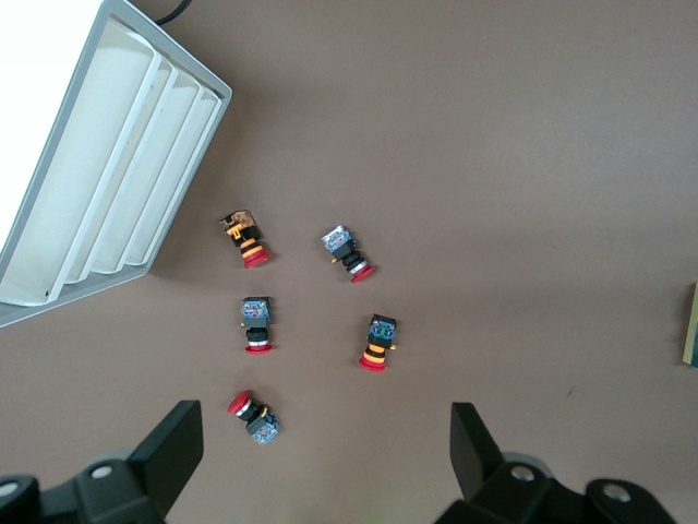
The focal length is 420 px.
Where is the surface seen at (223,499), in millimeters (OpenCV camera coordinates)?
(-206, 370, 668)

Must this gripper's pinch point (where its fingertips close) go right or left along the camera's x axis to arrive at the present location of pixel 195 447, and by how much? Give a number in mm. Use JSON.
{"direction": "left", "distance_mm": 45}

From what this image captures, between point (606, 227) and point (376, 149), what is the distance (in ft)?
1.12

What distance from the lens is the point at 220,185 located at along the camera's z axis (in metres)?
0.59

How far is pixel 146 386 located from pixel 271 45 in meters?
0.52

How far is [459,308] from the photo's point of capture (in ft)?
2.01

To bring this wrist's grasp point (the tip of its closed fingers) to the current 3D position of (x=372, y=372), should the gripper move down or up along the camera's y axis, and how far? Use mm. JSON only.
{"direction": "down", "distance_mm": 96}

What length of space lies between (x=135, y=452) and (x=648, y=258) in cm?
68.5

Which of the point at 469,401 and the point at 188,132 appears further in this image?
the point at 469,401

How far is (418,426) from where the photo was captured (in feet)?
2.11

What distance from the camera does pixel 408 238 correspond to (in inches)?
23.49

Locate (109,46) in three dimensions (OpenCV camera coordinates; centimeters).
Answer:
(-18.9, -17.1, 32.6)

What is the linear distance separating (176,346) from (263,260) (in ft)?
0.63

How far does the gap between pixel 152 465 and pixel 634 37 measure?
704 millimetres

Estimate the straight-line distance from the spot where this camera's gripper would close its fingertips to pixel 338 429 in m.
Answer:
0.52

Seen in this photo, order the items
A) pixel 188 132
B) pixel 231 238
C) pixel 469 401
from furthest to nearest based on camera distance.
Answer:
pixel 469 401, pixel 231 238, pixel 188 132

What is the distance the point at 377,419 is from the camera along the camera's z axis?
25.29 inches

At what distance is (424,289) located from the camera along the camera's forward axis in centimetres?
60.9

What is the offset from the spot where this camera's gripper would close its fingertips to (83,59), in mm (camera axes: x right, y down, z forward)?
(-183, -211, 137)

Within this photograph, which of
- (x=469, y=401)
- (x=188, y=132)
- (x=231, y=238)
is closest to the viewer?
(x=188, y=132)

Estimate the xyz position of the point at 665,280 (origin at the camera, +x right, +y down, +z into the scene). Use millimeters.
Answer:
(451, 19, 603)

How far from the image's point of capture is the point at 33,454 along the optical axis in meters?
0.66

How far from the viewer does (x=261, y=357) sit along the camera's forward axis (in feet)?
2.06

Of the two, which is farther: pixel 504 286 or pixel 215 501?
pixel 215 501

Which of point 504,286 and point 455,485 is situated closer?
point 504,286

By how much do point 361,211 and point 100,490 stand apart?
514mm

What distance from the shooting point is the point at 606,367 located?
62.5 cm
